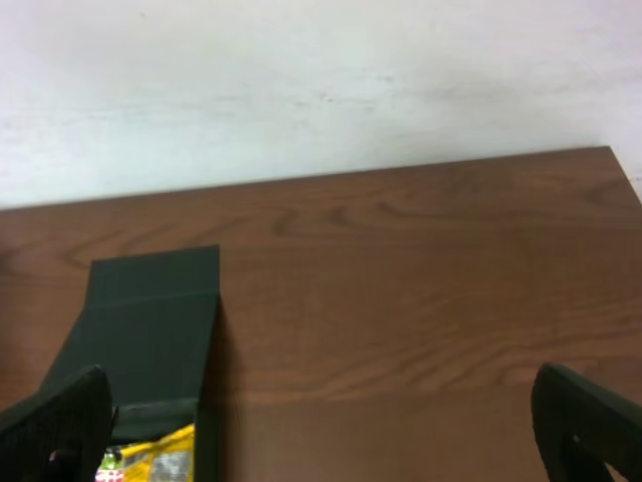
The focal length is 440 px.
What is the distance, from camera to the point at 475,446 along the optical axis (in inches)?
20.03

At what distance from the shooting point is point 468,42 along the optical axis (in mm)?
559

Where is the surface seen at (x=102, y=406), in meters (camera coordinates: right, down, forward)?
(-0.046, 0.035, 0.091)

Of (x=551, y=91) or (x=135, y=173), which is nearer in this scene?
(x=551, y=91)

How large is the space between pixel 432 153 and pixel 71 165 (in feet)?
1.909

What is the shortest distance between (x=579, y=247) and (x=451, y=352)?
0.254 m

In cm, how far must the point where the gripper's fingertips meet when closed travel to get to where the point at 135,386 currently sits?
47.8

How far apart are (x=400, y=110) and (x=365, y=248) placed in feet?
0.689

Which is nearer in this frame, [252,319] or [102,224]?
[252,319]

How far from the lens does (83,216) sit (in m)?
0.711

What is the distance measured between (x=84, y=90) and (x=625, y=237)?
2.587ft

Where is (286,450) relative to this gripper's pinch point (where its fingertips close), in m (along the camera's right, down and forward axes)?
(-0.040, 0.217, 0.425)

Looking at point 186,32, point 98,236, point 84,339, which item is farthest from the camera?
point 98,236

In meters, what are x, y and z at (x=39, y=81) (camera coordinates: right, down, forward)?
(-0.372, -0.211, 0.562)

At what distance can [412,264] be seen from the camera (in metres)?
0.631

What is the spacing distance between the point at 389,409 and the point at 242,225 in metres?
0.344

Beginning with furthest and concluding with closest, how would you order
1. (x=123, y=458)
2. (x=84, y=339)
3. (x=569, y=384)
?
1. (x=84, y=339)
2. (x=123, y=458)
3. (x=569, y=384)

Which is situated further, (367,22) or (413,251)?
(413,251)

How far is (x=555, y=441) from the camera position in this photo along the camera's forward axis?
87 mm

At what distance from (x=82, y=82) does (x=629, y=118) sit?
2.662 ft

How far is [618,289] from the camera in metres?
0.592

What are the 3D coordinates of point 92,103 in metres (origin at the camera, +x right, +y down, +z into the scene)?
(-0.317, -0.191, 0.595)

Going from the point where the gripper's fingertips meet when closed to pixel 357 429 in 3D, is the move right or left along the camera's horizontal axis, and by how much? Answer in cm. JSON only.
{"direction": "right", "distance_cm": 4.6}

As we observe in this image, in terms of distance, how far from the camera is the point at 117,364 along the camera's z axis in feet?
1.741

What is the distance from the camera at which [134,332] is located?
575mm

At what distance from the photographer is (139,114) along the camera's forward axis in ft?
2.015

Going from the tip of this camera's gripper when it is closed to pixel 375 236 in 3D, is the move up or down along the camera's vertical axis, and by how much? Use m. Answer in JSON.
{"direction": "up", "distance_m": 0.041}
